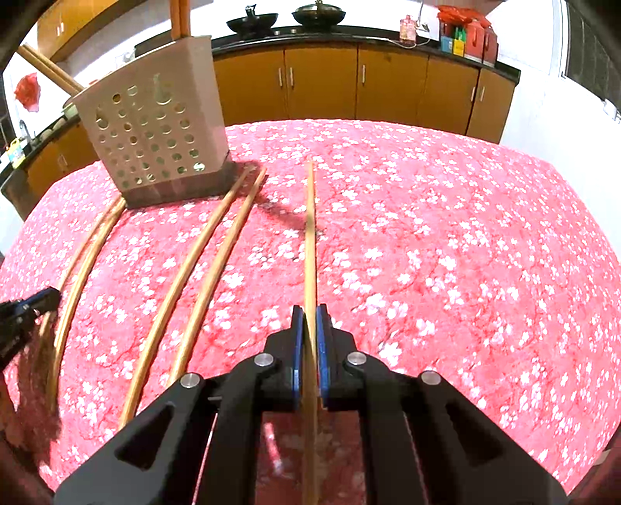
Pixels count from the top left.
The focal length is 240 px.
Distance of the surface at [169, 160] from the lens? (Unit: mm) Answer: 171
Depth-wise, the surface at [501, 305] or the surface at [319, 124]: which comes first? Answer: surface at [501, 305]
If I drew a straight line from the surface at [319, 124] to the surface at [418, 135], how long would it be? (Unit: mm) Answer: 142
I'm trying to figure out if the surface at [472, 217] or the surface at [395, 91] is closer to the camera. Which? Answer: surface at [472, 217]
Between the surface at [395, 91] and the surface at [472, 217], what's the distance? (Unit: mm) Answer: 1278
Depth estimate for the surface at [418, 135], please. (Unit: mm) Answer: 287
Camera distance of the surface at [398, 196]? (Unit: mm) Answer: 195
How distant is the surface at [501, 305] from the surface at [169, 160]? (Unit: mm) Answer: 283
